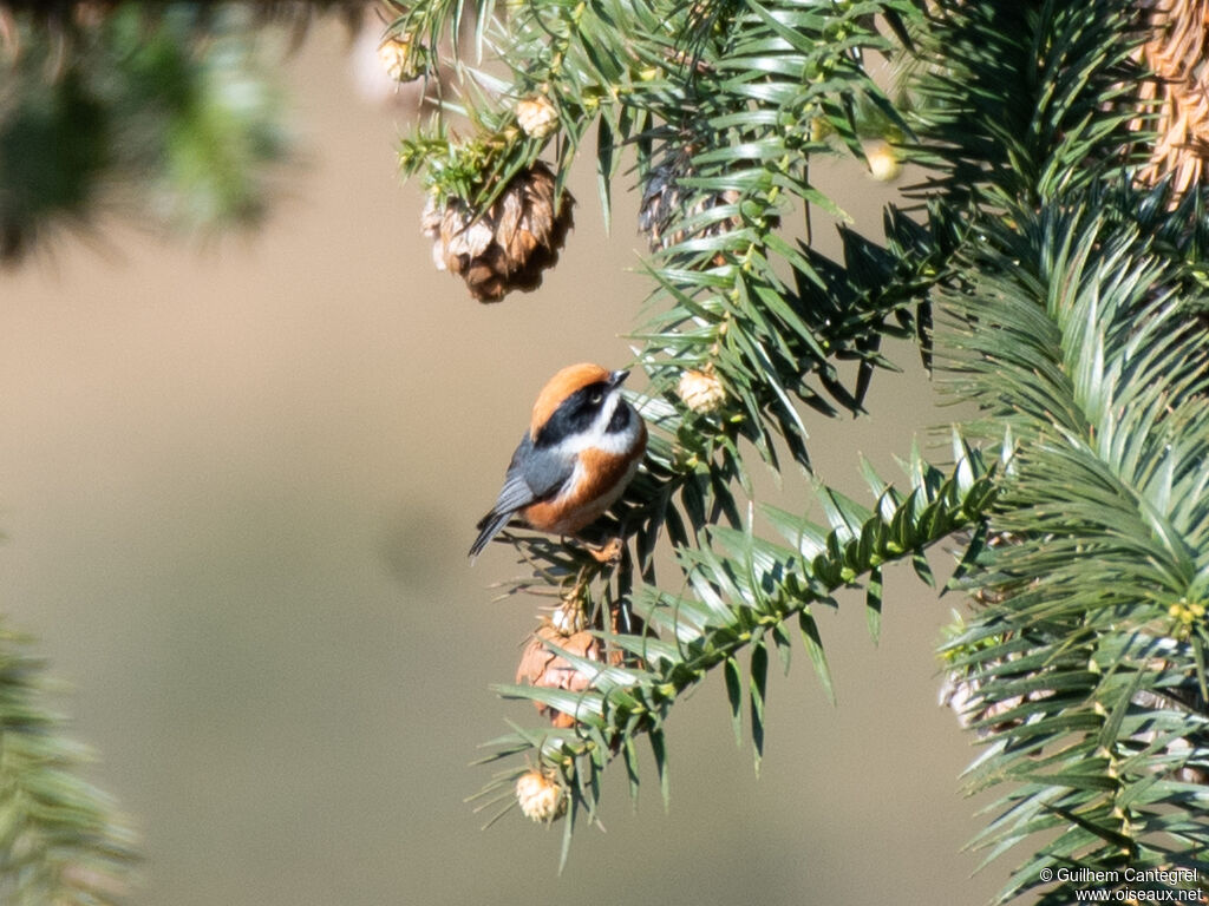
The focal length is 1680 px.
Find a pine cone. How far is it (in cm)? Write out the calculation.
Pixel: (502, 236)
Opposite edges: (437, 264), (573, 203)
Apparent span = √((573 - 437)² + (264 - 203)²) = 149 px
Actual span ≈ 4.1 cm
Distance from the camera = focal length × actual span / apparent span = 1680 × 4.1 / 149 = 46.2 cm
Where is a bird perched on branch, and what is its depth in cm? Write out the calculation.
Pixel: (569, 455)
Opposite edges: (475, 555), (625, 371)
Apparent span = √((625 - 475)² + (555 - 371)²) = 237 px
Actual span ≈ 8.5 cm
Distance from the camera = focal length × actual span / apparent span = 1680 × 8.5 / 237 = 60.3 cm
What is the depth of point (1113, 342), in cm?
39.9
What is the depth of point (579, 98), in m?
0.430
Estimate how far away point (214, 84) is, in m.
0.437
